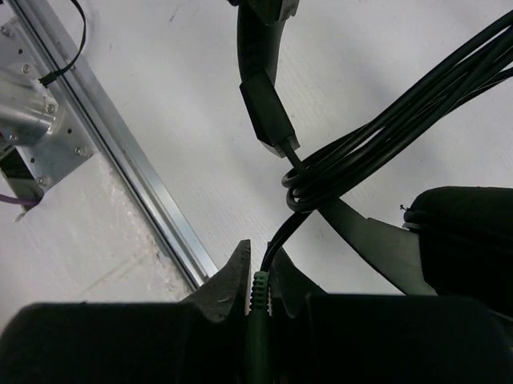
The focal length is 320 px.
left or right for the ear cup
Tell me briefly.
Right, as far as I can tell.
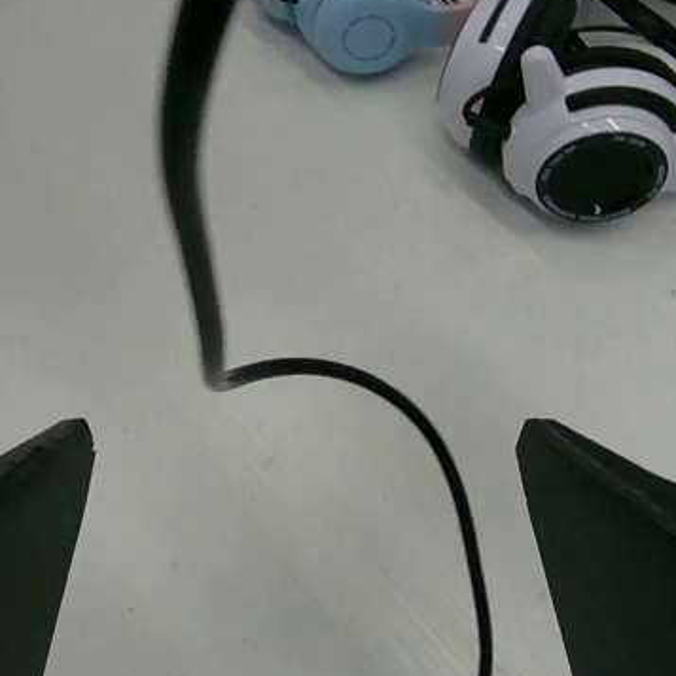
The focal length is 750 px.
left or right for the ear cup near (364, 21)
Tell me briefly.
Right, as far as I can tell.
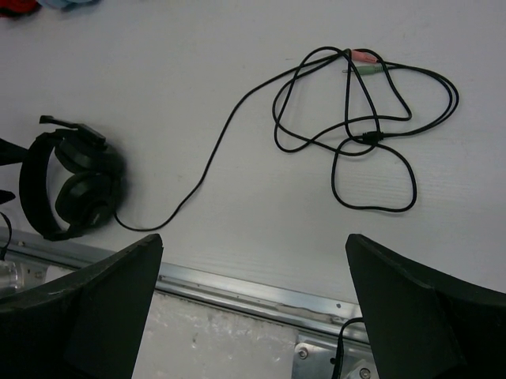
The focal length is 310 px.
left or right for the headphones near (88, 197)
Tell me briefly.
Left, as far as I can tell.
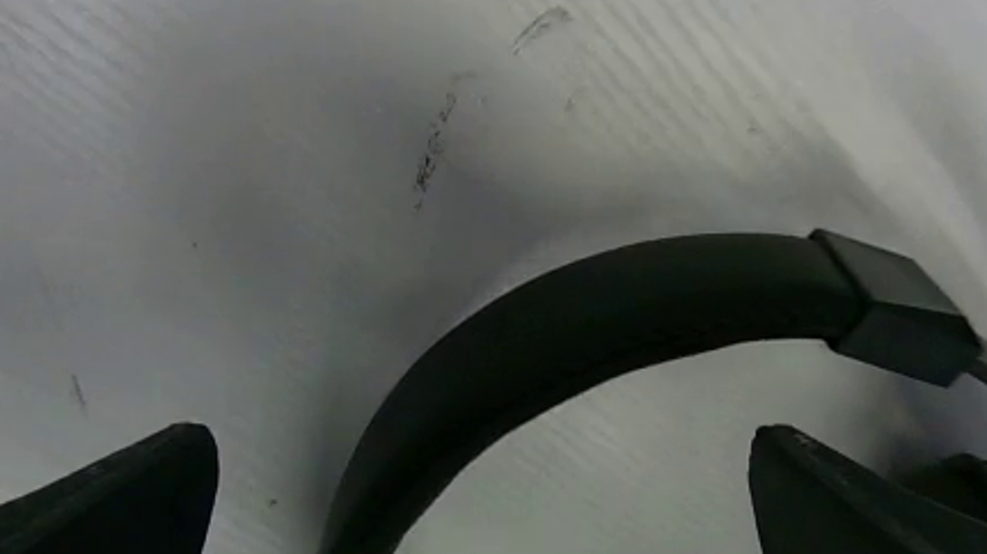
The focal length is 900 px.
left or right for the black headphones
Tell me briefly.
Right, as far as I can tell.
